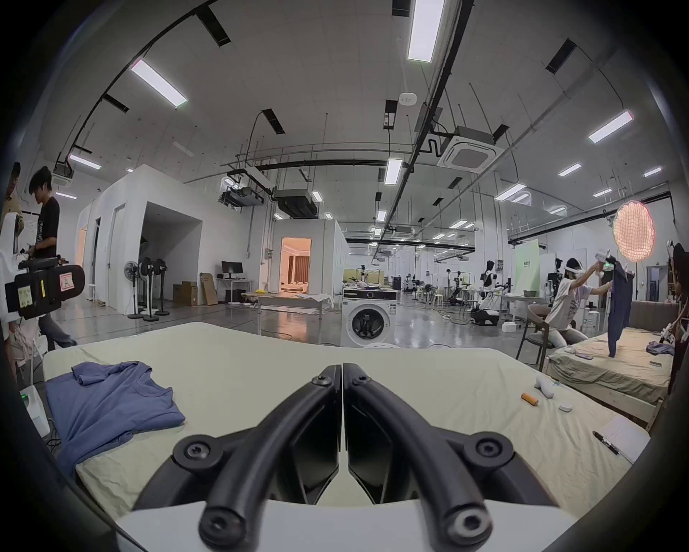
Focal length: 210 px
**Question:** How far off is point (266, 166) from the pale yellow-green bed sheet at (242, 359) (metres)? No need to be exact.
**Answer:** 5.2

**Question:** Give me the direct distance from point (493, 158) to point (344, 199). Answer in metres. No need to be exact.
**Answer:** 6.9

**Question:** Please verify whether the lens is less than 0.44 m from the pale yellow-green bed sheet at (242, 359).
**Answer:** No.

